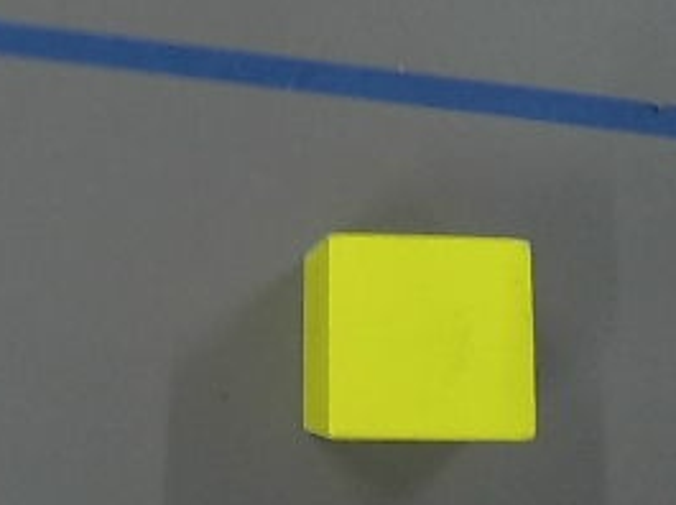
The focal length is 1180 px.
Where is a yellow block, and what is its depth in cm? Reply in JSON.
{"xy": [417, 317], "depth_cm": 28.7}
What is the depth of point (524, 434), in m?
0.28
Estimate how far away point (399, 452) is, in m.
0.34
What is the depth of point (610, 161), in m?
0.36
